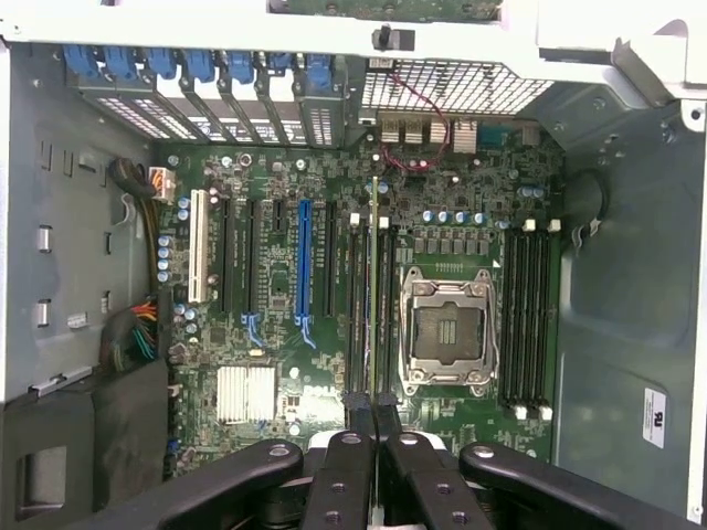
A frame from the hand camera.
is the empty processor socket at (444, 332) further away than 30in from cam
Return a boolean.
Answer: False
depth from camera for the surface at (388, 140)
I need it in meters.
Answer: 0.333m
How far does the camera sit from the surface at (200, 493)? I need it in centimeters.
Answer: 8.4cm
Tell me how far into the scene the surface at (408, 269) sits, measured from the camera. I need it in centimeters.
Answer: 35.3cm
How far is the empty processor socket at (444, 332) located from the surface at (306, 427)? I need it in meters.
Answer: 0.136m
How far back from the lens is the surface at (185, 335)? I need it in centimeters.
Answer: 34.8cm
